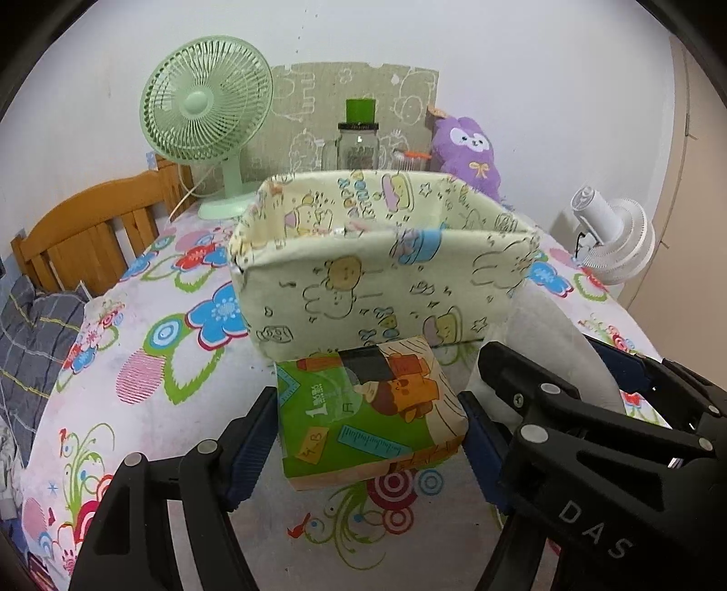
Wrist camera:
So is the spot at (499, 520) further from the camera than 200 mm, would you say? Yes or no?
No.
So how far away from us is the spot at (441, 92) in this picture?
Approx. 453 mm.
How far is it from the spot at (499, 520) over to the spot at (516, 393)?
Approx. 97 mm.
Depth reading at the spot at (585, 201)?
Approx. 509 mm.
